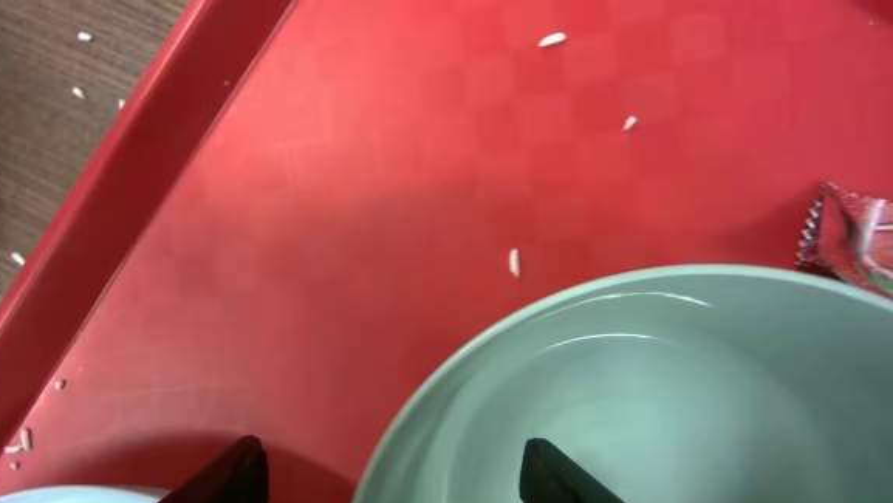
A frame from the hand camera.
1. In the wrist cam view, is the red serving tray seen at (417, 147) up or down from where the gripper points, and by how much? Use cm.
4.7 cm up.
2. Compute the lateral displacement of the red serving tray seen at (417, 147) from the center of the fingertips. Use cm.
0.6 cm to the right.
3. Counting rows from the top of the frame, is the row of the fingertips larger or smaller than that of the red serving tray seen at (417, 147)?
Larger.
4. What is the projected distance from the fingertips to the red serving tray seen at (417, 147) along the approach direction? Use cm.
6.4 cm.
